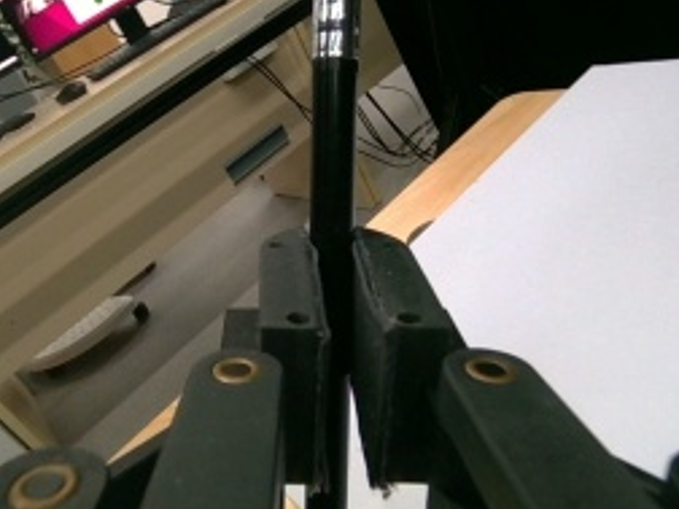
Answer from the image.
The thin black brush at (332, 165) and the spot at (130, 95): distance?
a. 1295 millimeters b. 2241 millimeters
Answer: a
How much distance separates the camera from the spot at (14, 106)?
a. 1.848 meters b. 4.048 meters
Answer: a
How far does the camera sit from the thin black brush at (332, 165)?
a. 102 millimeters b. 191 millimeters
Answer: a
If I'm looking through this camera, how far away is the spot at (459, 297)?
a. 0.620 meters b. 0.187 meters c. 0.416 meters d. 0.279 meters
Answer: c
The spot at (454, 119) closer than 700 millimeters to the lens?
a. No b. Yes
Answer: a
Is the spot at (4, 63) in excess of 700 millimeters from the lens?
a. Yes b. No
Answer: a
